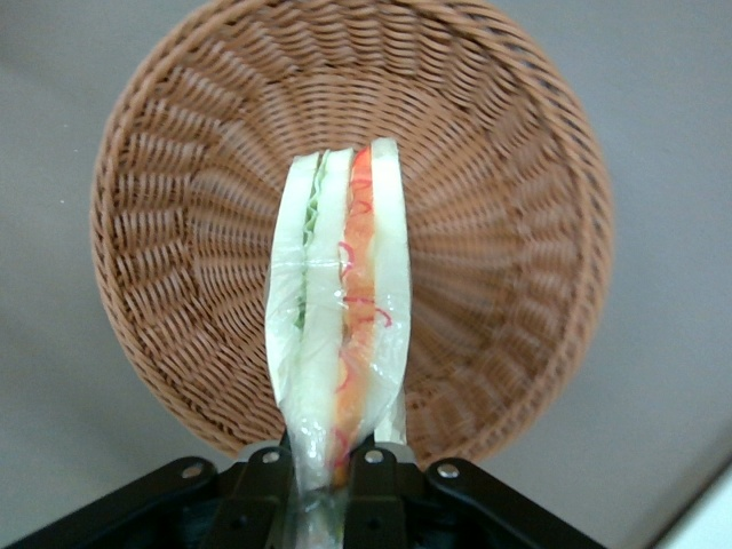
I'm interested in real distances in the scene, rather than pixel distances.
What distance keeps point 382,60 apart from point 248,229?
133mm

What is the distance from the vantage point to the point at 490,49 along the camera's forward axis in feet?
0.704

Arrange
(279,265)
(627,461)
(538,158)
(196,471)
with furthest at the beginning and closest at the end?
(627,461), (538,158), (279,265), (196,471)

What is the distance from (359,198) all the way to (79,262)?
262 mm

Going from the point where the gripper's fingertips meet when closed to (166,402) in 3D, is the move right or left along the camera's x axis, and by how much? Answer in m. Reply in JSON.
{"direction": "left", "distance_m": 0.116}

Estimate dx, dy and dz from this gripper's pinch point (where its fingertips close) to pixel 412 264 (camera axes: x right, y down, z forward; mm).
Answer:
(40, -62, 121)

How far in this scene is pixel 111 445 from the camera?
0.356 metres

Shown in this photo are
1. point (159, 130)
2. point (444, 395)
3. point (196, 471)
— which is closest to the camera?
point (196, 471)

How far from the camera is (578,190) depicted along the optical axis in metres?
0.221

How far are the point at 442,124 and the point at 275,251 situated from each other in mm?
151

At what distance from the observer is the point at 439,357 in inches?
11.54

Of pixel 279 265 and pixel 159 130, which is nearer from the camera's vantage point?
pixel 279 265

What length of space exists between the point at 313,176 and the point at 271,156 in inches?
4.26

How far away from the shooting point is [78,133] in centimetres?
30.6

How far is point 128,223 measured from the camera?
0.267 metres

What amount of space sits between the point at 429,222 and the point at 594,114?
117 mm

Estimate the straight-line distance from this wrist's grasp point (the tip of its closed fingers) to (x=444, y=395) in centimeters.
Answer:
14.0

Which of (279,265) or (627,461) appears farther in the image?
(627,461)

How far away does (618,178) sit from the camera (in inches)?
10.69

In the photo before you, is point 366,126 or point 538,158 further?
point 366,126

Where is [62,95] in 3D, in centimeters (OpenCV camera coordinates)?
(-21.0, -12.7, 30.2)

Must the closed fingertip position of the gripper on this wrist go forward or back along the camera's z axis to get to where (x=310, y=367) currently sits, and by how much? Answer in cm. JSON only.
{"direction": "back", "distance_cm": 2.6}

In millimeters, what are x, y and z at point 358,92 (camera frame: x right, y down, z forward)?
(-6, -113, 266)

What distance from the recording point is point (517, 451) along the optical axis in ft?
1.038

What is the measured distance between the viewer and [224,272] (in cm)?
29.9

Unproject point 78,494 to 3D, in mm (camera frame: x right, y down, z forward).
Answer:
(-244, 180, 370)
